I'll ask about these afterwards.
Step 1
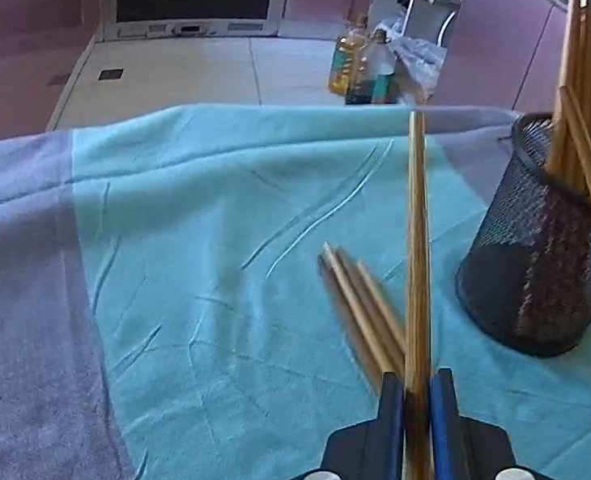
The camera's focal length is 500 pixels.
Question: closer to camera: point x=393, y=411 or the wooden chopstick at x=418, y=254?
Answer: Between point x=393, y=411 and the wooden chopstick at x=418, y=254, the one more in the foreground is point x=393, y=411.

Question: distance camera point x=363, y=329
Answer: The distance between the camera and point x=363, y=329 comes out to 0.232 meters.

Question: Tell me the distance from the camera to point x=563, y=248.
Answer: The scene depth at point x=563, y=248 is 0.190 meters.

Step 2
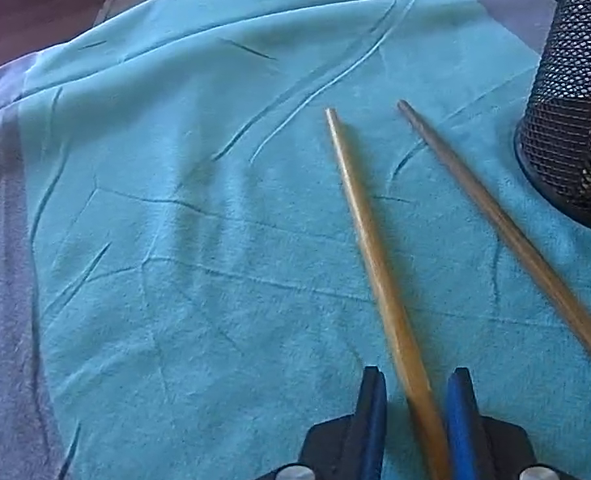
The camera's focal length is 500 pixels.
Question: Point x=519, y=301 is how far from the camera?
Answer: Relative to the camera, point x=519, y=301 sits at a depth of 0.139 meters.

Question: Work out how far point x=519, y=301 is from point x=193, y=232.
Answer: Between point x=519, y=301 and point x=193, y=232, the distance is 0.107 meters.

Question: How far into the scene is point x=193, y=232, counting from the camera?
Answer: The scene depth at point x=193, y=232 is 0.166 meters.

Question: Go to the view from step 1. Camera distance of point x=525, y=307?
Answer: Point x=525, y=307 lies at roughly 0.217 meters from the camera.

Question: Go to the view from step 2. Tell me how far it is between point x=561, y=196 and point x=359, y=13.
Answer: Measured point to point, point x=561, y=196 and point x=359, y=13 are 0.151 meters apart.

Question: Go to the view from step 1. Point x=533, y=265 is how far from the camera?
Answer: The distance between the lens and point x=533, y=265 is 0.206 meters.

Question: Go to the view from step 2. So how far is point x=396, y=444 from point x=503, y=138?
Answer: The direct distance between point x=396, y=444 and point x=503, y=138 works out to 0.130 meters.

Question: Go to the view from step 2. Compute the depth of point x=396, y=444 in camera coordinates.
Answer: The distance from the camera to point x=396, y=444 is 0.116 meters.

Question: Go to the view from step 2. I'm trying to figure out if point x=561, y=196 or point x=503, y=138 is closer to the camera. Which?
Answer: Of point x=561, y=196 and point x=503, y=138, the shallower in depth is point x=561, y=196.

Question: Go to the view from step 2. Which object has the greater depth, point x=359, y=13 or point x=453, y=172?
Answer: For point x=359, y=13 versus point x=453, y=172, the deeper object is point x=359, y=13.

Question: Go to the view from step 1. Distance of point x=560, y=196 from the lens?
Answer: The camera is separated from point x=560, y=196 by 0.178 meters.

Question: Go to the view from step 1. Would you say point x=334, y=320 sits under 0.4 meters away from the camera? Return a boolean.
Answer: True

